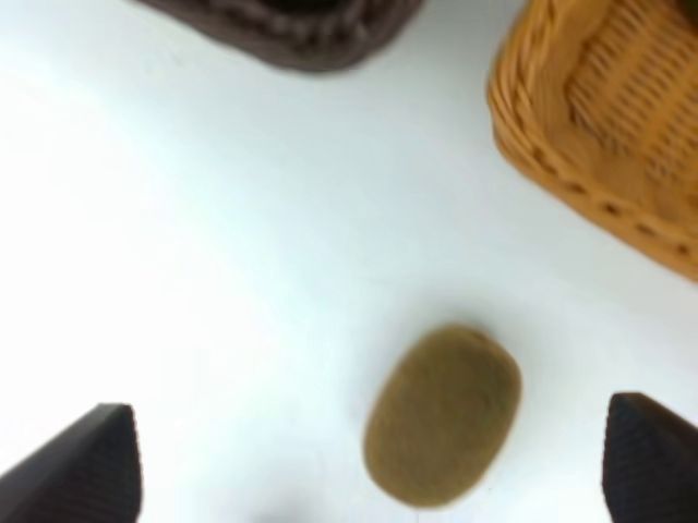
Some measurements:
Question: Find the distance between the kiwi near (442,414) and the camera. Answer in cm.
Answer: 27.8cm

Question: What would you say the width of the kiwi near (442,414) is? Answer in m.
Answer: 0.056m

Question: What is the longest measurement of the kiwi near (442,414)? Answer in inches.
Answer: 3.2in

